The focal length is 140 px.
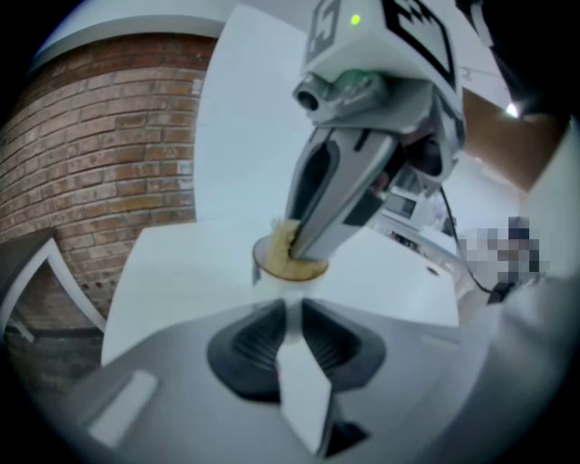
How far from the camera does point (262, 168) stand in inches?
15.14

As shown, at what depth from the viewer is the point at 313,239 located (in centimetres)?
8.4

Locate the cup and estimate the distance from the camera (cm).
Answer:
[271,268], 11.7 cm

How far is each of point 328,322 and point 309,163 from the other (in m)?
0.114

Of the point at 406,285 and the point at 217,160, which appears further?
the point at 217,160

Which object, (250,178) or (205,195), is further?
(250,178)

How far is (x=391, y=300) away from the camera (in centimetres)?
20.4

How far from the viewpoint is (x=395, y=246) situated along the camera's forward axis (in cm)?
43.6

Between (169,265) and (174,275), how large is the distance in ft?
0.088

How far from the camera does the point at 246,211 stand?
419 millimetres

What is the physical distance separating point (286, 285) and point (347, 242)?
334 mm

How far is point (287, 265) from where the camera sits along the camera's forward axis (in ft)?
0.351

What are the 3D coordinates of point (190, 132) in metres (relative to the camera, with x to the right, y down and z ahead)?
(-0.349, -0.346, 0.347)

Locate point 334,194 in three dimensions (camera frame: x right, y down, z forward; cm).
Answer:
(2.4, -2.1, 7.2)

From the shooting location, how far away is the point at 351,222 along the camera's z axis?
75 mm

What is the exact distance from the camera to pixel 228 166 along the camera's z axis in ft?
1.079

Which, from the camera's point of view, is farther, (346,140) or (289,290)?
(289,290)

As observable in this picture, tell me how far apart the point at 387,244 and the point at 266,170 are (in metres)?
0.488
